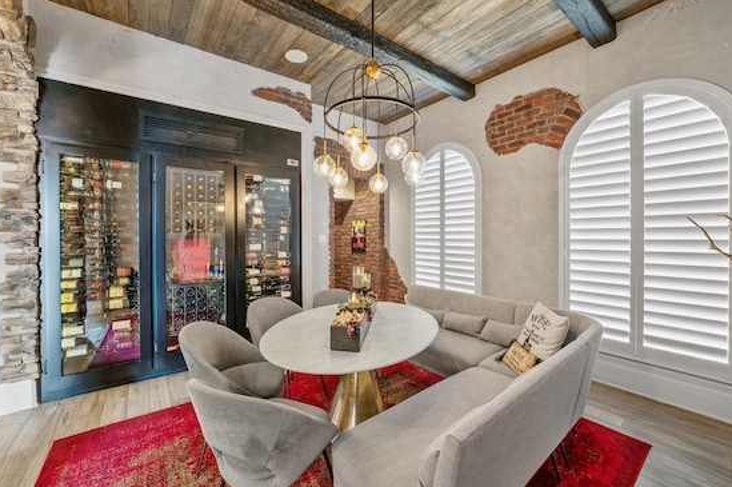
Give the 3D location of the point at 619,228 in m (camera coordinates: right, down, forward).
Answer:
(2.13, -0.13, 2.72)

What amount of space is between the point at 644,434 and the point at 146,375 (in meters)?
3.92

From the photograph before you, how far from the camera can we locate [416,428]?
147cm

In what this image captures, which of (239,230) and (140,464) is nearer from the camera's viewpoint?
(140,464)

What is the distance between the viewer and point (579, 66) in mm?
2939

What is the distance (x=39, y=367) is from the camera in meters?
2.36

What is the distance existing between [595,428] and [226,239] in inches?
135

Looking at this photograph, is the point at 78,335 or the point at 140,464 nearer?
the point at 140,464

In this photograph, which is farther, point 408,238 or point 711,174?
point 408,238

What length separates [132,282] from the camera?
2786mm

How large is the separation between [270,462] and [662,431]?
258 centimetres

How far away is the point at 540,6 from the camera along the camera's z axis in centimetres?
250

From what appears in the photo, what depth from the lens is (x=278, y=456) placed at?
1180 mm

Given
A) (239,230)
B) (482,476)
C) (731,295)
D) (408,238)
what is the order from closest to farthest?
1. (482,476)
2. (731,295)
3. (239,230)
4. (408,238)

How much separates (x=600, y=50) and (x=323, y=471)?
3.92 metres

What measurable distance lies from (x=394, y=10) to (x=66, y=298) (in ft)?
11.7

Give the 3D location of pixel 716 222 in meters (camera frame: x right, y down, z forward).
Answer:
(2.46, -0.15, 2.30)

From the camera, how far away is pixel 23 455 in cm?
183

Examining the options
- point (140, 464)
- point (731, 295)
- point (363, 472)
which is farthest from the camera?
point (731, 295)

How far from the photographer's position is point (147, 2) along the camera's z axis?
7.73ft

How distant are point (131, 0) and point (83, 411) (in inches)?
125

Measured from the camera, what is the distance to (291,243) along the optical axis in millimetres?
3701

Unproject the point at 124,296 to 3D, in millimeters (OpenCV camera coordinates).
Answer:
(-2226, 488, 2782)
